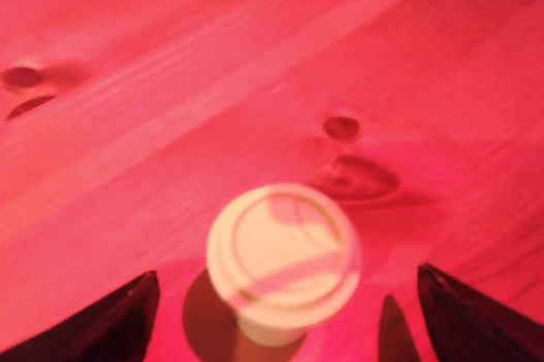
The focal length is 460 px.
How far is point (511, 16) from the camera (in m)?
0.24
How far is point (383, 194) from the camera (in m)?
0.17
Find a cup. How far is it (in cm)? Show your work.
Location: (283, 246)
Endpoints: (243, 194), (324, 321)
Size in the image = √((324 − 243)² + (321 − 194)²) = 151 px
Physical size ≈ 3.4 cm
Depth = focal length × physical size ÷ size in the image = 460 × 3.4 ÷ 151 = 10.4 cm
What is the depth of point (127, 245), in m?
0.15
